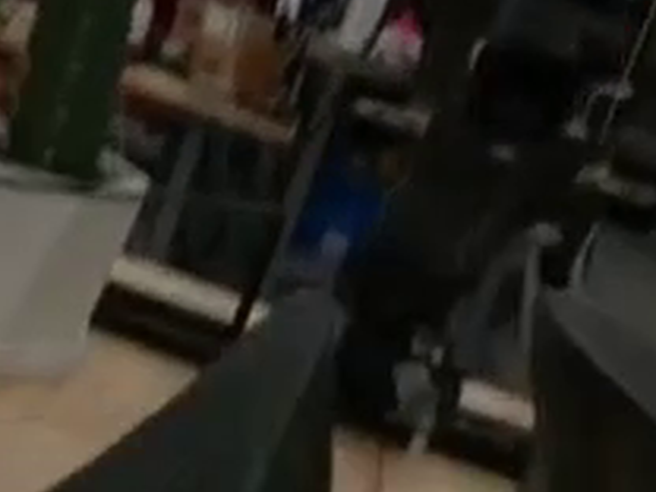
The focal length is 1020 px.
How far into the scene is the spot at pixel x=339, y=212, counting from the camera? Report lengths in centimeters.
261.0cm

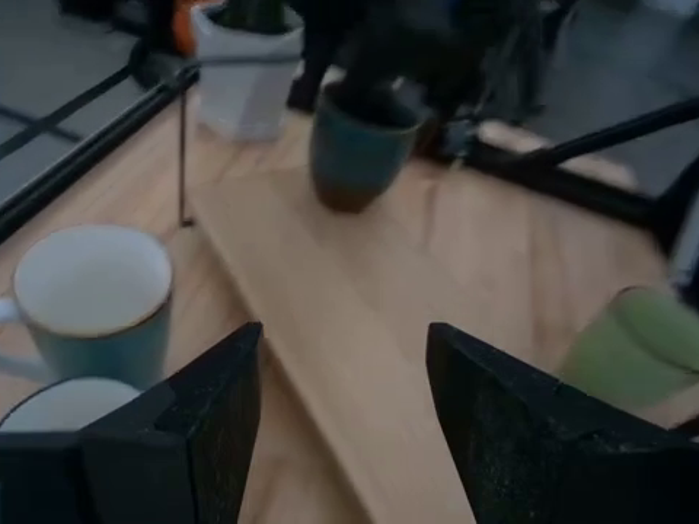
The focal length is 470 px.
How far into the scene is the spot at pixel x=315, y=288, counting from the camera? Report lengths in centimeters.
41.5cm

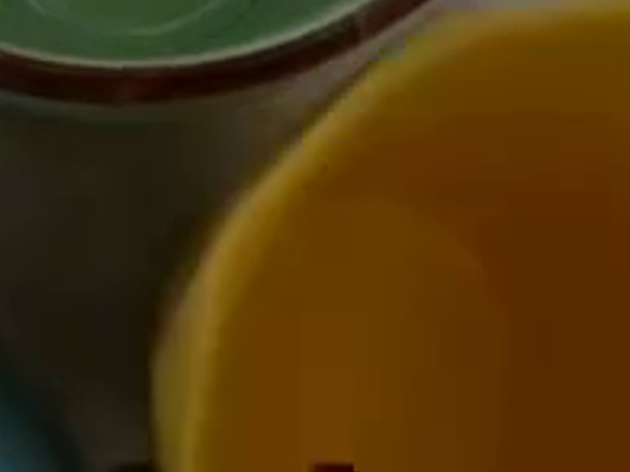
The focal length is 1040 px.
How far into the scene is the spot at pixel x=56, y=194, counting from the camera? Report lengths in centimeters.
20.7cm

